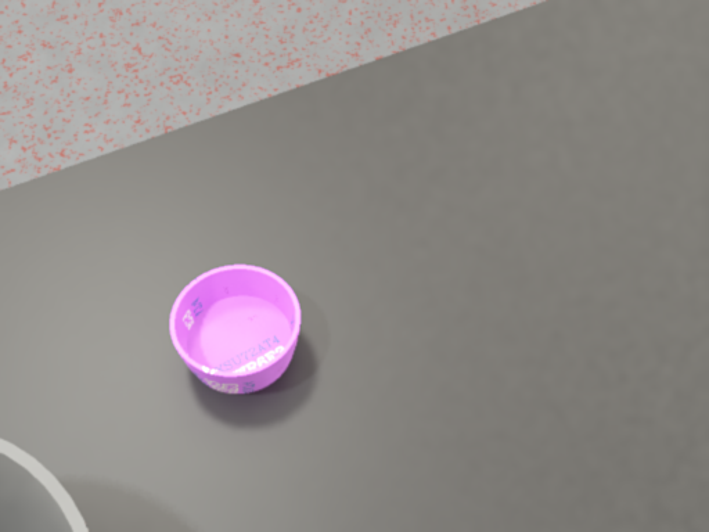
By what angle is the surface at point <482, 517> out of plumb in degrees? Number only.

90

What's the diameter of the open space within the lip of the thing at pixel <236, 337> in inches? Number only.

2.4

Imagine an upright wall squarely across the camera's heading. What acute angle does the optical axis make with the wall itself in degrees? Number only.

35

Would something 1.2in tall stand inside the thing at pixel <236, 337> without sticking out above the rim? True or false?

False

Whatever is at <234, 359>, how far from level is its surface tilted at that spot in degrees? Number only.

0

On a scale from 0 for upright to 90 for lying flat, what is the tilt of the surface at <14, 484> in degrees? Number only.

8

